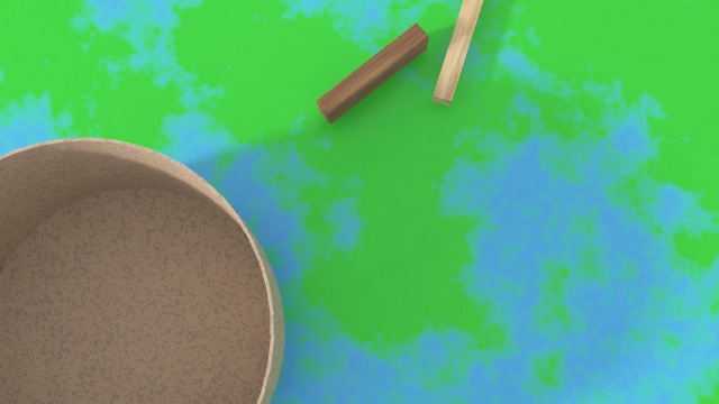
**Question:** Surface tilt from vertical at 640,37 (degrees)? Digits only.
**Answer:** 90

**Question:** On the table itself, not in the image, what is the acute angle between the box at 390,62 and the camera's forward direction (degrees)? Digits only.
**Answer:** 55

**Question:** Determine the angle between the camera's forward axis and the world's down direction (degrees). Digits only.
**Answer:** 10

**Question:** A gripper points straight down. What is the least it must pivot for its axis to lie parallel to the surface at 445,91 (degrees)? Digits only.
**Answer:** 90

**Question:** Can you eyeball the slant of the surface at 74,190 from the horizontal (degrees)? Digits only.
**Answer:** 85

